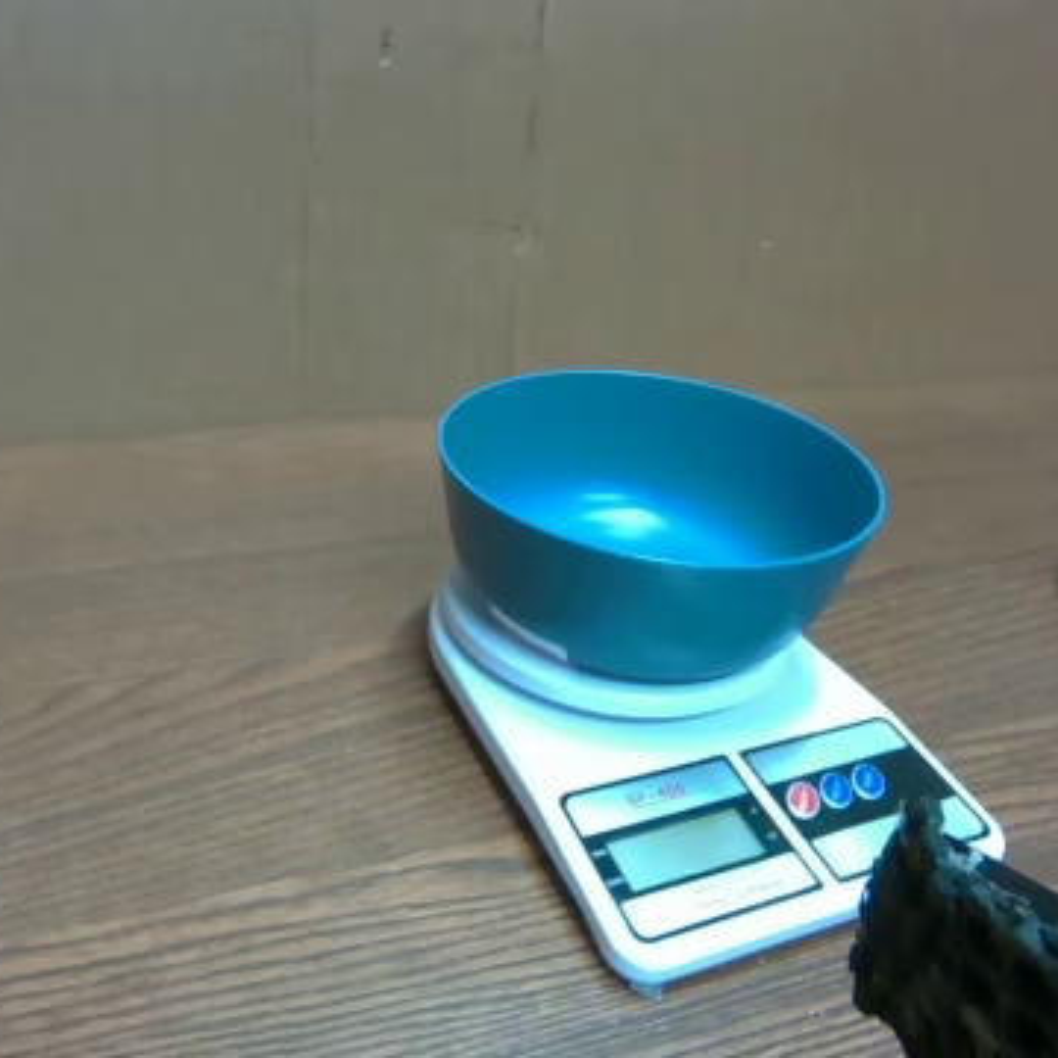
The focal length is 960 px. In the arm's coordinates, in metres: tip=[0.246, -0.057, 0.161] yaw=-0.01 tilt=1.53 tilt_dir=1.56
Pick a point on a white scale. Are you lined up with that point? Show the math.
White scale: at (709, 792)
Where the gripper would land if it went straight down: below the image
Error right in the image ≈ 0.106 m
Error up in the image ≈ 0.176 m
Image right, in the arm's axes = (cos(yaw), sin(yaw)) = (cos(-0.01), sin(-0.01)) = (1.000, -0.010)
Image up, in the arm's axes = (-sin(yaw), cos(yaw)) = (0.010, 1.000)
Move = error right × image right + error up × image up = 0.106 × (1.000, -0.010) + 0.176 × (0.010, 1.000) = (0.108, 0.175) m
New position = tip + move = (0.246, -0.057) + (0.108, 0.175) = (0.354, 0.118) m
Length of the move = √(0.108² + 0.175²) = 0.206 m
Lined up (within 0.02 m)? 0.206 ≥ 0.02, so no
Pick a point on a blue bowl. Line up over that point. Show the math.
Blue bowl: at (665, 509)
Where the gripper would land if it went straight down: below the image
Error right in the image ≈ 0.117 m
Error up in the image ≈ 0.327 m
Image right, in the arm's axes = (cos(yaw), sin(yaw)) = (cos(-0.01), sin(-0.01)) = (1.000, -0.010)
Image up, in the arm's axes = (-sin(yaw), cos(yaw)) = (0.010, 1.000)
Move = error right × image right + error up × image up = 0.117 × (1.000, -0.010) + 0.327 × (0.010, 1.000) = (0.120, 0.326) m
New position = tip + move = (0.246, -0.057) + (0.120, 0.326) = (0.366, 0.269) m
Length of the move = √(0.120² + 0.326²) = 0.347 m
Already lined up (within 0.02 m)? 0.347 ≥ 0.02, so no
